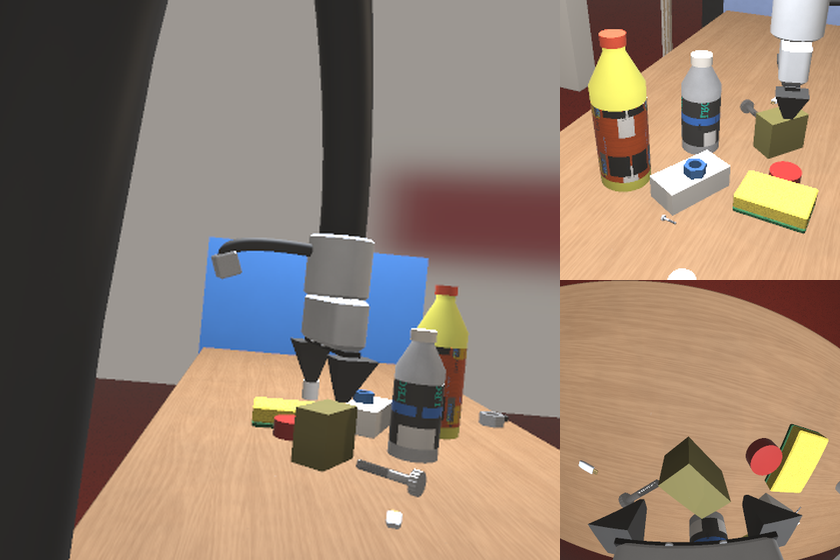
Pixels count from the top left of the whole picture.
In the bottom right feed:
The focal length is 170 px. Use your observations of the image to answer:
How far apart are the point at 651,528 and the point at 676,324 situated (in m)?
0.306

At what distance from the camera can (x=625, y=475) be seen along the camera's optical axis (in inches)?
8.45

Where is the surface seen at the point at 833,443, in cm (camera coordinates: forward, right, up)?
(22.4, 21.6, -3.5)

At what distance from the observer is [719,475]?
7.77 inches

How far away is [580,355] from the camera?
0.161 meters

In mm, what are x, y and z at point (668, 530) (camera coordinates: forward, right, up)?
(257, -53, -191)

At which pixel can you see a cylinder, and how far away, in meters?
[763,456], 0.195 meters

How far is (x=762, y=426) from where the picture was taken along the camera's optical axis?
20.5 cm

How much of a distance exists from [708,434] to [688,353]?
9.3cm

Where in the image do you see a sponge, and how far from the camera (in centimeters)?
(797, 459), 19.5 centimeters

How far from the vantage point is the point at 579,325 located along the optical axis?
0.149m

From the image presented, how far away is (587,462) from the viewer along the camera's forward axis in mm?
205

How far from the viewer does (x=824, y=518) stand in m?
0.296

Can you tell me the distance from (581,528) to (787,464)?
0.399 meters

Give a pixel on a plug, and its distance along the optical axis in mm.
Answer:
[588, 467], 202 mm

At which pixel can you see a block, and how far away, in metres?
[693,479], 0.153 metres

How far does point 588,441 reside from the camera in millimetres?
195

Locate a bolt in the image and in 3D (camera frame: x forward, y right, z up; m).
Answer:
(628, 499), at (0.209, -0.098, -0.110)

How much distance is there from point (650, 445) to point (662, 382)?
0.076 m
